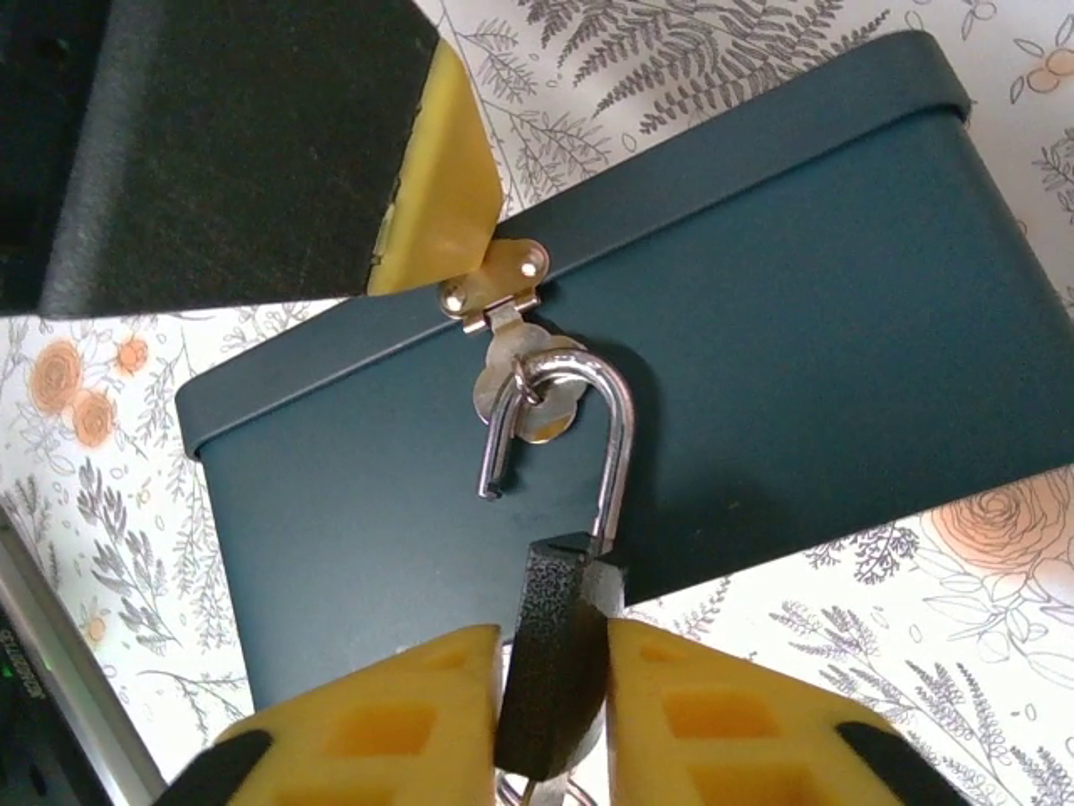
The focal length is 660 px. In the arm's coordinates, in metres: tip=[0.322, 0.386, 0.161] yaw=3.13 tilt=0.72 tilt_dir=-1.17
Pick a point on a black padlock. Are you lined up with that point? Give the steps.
Black padlock: at (557, 588)
Where the gripper would land if lowered straight down: (550, 652)
Gap right in the image: about 0.007 m
Gap up in the image: about 0.010 m
Image right, in the arm's axes = (cos(yaw), sin(yaw)) = (cos(3.13), sin(3.13)) = (-1.000, 0.012)
Image up, in the arm's axes = (-sin(yaw), cos(yaw)) = (-0.012, -1.000)
Move = gap right * image right + gap up * image up = 0.007 * (-1.000, 0.012) + 0.010 * (-0.012, -1.000) = (-0.007, -0.010) m
Goal = tip + move = (0.322, 0.386) + (-0.007, -0.010) = (0.315, 0.376) m
Distance to move = sqrt((-0.007)^2 + (-0.010)^2) = 0.012 m
Lined up (within 0.02 m)? 0.012 < 0.02, so yes
